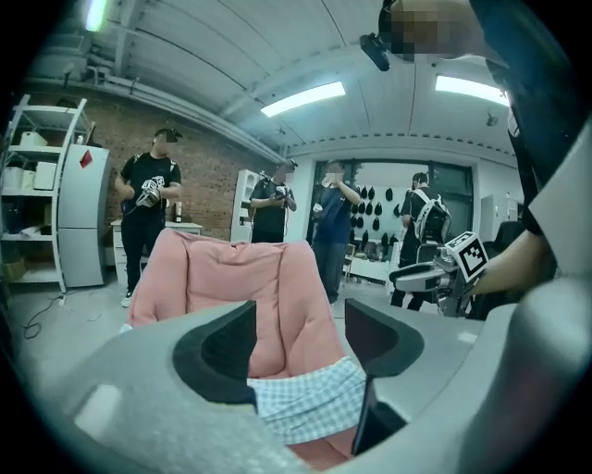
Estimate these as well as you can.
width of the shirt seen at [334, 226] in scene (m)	0.3
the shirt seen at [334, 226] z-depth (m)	1.4
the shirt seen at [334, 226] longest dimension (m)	0.6
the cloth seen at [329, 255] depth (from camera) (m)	1.4
